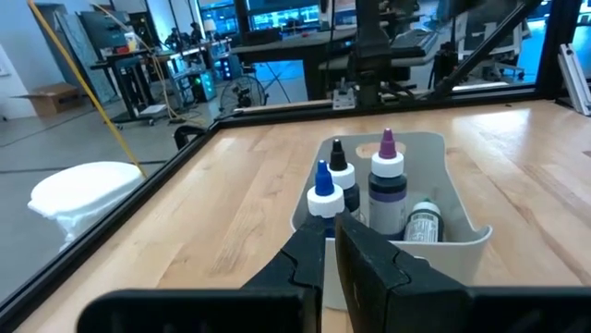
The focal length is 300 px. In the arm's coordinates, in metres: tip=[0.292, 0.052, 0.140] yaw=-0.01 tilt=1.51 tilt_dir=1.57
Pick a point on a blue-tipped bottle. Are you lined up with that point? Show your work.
Blue-tipped bottle: at (325, 195)
Where the gripper would land if lowered vertically: below the image
Offset right in the image ≈ 0.003 m
Offset up in the image ≈ 0.097 m
Image right, in the arm's axes = (cos(yaw), sin(yaw)) = (cos(-0.01), sin(-0.01)) = (1.000, -0.010)
Image up, in the arm's axes = (-sin(yaw), cos(yaw)) = (0.010, 1.000)
Move = offset right * image right + offset up * image up = 0.003 * (1.000, -0.010) + 0.097 * (0.010, 1.000) = (0.004, 0.097) m
New position = tip + move = (0.292, 0.052) + (0.004, 0.097) = (0.296, 0.149) m
Length of the move = sqrt(0.004^2 + 0.097^2) = 0.097 m
Lined up (within 0.02 m)? 0.097 >= 0.02, so no
